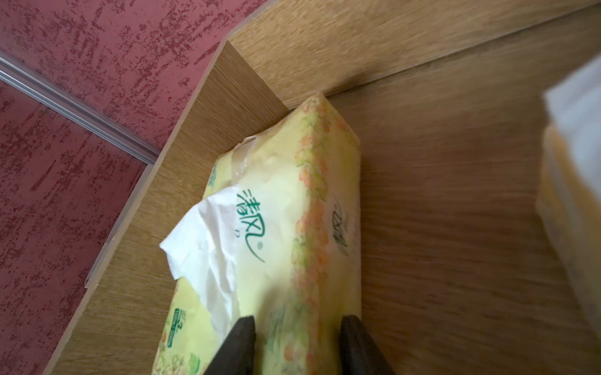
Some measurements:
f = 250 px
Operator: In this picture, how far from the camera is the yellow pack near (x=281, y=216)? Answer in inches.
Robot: I'd estimate 4.4 inches.
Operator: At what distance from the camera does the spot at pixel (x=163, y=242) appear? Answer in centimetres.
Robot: Close to 14.7 centimetres.
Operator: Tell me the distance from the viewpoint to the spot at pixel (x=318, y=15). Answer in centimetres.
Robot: The spot at pixel (x=318, y=15) sits about 16.3 centimetres away.
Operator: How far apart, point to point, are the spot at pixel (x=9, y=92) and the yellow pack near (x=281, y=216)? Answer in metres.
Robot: They're about 0.647 metres apart.
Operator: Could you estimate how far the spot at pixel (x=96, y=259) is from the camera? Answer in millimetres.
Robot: Approximately 468 millimetres.
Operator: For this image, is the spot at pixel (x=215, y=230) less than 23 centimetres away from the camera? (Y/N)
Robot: Y.
